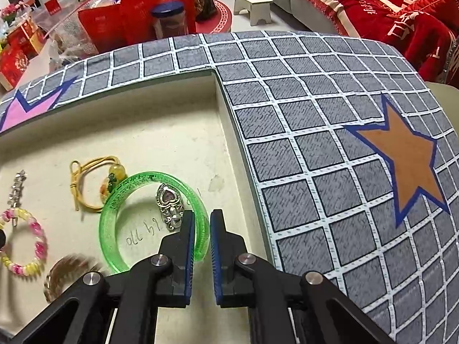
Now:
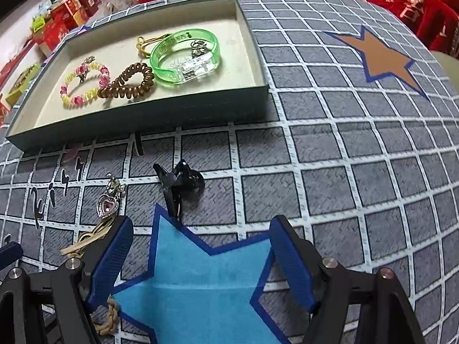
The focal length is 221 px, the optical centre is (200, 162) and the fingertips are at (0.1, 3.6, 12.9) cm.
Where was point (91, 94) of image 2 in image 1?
[31, 269]
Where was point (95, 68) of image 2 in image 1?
[24, 219]
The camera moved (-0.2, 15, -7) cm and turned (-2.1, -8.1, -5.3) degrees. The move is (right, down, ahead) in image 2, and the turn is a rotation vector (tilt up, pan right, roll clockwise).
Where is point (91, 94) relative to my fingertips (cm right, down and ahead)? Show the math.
In image 1: (31, 269)
Lens distortion: too large to triangulate
Estimated depth ~ 22.1 cm
Right of the camera ~ -12.4 cm
Down from the camera ~ -7.8 cm
From the fingertips = (right, down, depth) - fingertips = (-12.4, -7.8, 22.1) - (0.1, 3.6, 12.9) = (-12.5, -11.4, 9.2) cm
Between the fingers? no
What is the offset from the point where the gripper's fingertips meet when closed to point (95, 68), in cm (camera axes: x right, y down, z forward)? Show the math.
In image 1: (24, 219)
Lens distortion: too large to triangulate
Estimated depth ~ 23.8 cm
Right of the camera ~ -13.3 cm
Down from the camera ~ -11.9 cm
From the fingertips = (right, down, depth) - fingertips = (-13.3, -11.9, 23.8) - (0.1, 3.6, 12.9) = (-13.4, -15.5, 10.9) cm
Between the fingers? no
